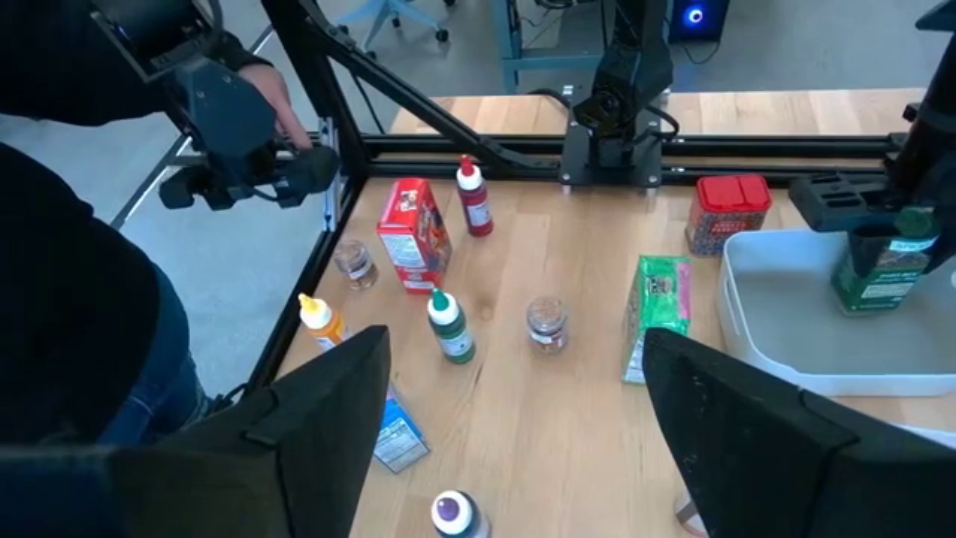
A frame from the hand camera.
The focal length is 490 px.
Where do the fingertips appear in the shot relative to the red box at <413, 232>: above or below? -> The fingertips appear below the red box at <413, 232> in the shot.
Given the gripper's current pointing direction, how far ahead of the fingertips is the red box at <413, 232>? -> 37.4 cm more.
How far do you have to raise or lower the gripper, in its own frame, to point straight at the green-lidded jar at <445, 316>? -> The gripper's vertical error to the green-lidded jar at <445, 316>, expressed in its own frame, is 14.7 cm down.
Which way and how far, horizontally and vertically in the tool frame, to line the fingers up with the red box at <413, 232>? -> To line the gripper up with the red box at <413, 232> in its own frame, it should move 7.4 cm left and 8.4 cm down.
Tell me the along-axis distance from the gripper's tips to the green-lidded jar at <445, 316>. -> Close to 31.2 cm.
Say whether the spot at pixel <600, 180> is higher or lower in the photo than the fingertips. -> The spot at pixel <600, 180> is higher in the photo.
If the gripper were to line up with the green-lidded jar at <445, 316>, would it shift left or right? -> Should be left.
